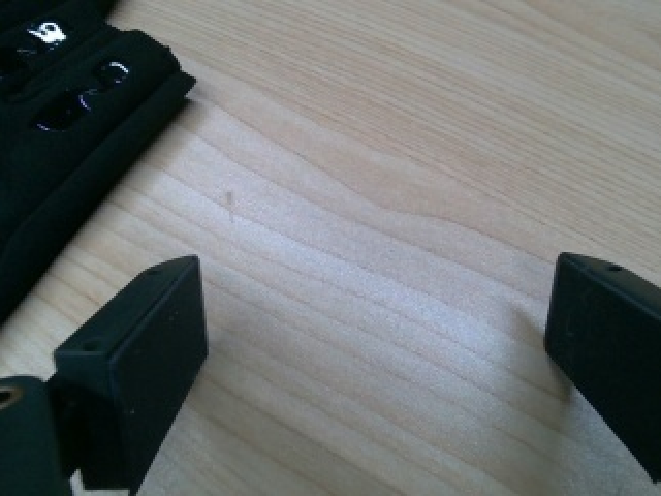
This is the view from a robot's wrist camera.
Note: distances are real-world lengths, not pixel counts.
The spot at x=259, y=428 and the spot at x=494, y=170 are 3.6 inches apart.
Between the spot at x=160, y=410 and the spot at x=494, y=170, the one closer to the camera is the spot at x=160, y=410.
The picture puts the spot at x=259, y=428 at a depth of 3.7 inches.
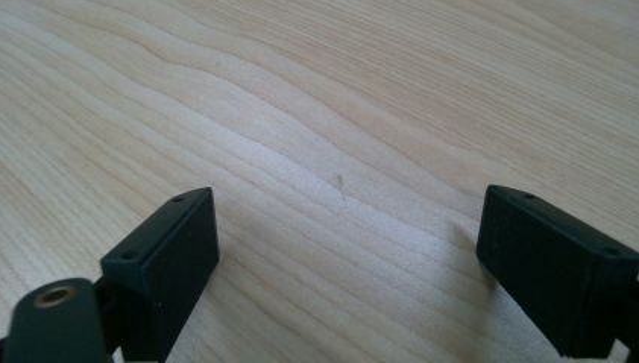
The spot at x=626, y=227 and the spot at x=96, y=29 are 8.8 inches apart.
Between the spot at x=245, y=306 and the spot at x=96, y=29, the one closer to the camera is the spot at x=245, y=306.
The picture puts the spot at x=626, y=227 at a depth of 4.2 inches.
